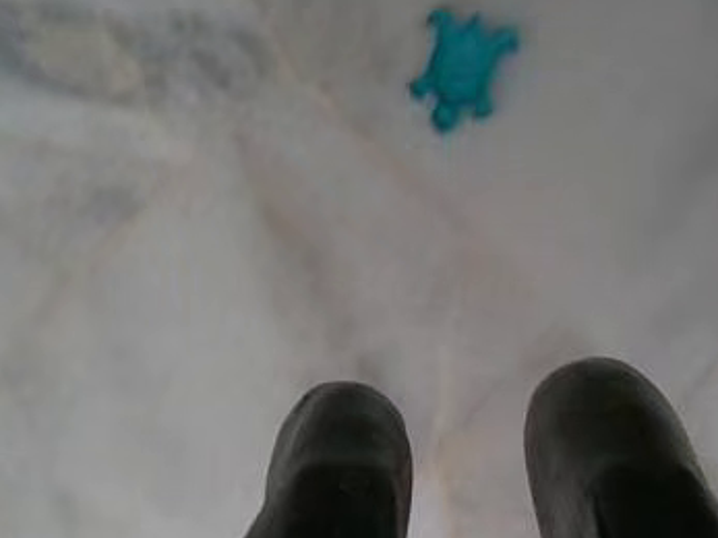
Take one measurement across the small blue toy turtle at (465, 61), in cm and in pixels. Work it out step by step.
Physical size ≈ 9.1 cm
Opposite edges: (446, 134), (477, 16)
Apparent size = √((477 − 446)² + (134 − 16)²) = 122 px
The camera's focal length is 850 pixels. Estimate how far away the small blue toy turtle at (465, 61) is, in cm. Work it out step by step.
Distance from the camera = focal length × physical size ÷ apparent size = 850 × 9.1 ÷ 122 = 63.4 cm
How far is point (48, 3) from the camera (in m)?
0.68
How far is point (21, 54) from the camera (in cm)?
68.3
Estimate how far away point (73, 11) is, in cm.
67.9
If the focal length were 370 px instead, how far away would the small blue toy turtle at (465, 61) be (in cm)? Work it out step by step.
Distance from the camera = focal length × physical size ÷ apparent size = 370 × 9.1 ÷ 122 = 27.6 cm
